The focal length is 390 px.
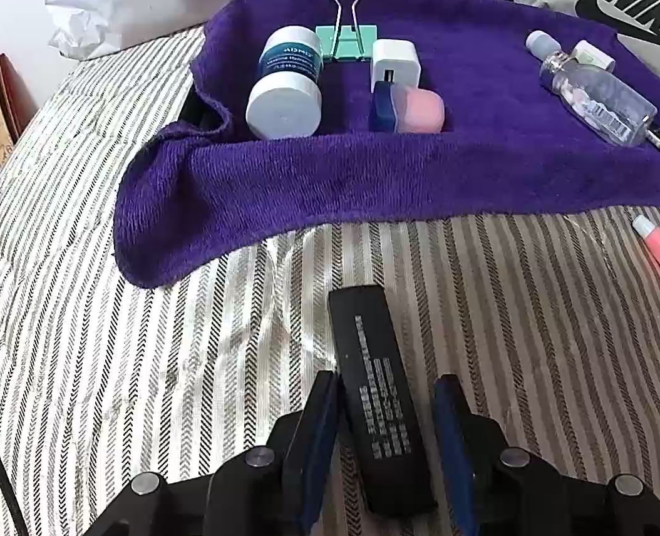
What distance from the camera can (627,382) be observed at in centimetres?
11.5

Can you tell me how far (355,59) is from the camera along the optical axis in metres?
0.23

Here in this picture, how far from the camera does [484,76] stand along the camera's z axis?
8.79 inches

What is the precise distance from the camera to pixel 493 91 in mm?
213

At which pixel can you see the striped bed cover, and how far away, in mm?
(79,354), 136 mm

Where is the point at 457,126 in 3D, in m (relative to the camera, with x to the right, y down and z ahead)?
(0.067, -0.077, 0.190)

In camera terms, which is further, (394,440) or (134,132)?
(134,132)

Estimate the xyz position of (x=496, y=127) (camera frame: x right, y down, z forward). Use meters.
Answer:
(0.090, -0.081, 0.191)

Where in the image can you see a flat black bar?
[382,397]

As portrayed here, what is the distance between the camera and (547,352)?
0.413ft

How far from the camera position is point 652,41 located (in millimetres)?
212

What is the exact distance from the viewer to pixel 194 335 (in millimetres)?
138

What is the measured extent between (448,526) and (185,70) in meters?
0.32

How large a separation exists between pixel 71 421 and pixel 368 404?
0.12 m

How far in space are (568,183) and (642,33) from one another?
26.1 cm

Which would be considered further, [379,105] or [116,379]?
[379,105]

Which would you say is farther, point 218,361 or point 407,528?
point 218,361

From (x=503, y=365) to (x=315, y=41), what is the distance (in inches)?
7.62

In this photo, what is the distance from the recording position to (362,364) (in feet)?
0.39
